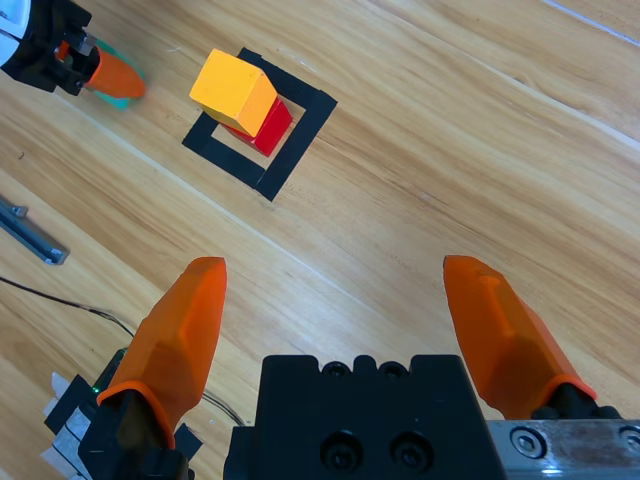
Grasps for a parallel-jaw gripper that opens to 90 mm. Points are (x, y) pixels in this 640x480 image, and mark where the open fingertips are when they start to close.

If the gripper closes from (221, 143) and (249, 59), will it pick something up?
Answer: Yes

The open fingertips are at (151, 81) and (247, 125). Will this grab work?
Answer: No

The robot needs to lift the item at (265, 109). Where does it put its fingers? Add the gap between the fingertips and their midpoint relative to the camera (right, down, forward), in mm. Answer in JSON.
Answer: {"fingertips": [[216, 142], [257, 59]], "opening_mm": 69, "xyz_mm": [-62, -111, 294]}

